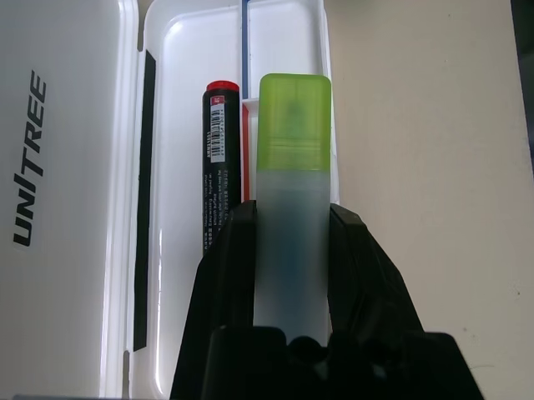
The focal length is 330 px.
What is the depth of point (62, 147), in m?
0.114
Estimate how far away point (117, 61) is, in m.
0.149
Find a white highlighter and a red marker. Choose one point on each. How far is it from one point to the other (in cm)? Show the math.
White highlighter: pixel (292, 166), depth ≈ 11.2 cm
Red marker: pixel (221, 175), depth ≈ 13.9 cm
Difference in the image plane ≈ 2.8 cm
Depth difference = 13.9 - 11.2 = 2.7 cm
Distance = sqrt(difference in the image plane^2 + depth difference^2) = sqrt(2.8^2 + 2.7^2) = 3.9 cm
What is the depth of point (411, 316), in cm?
7.2
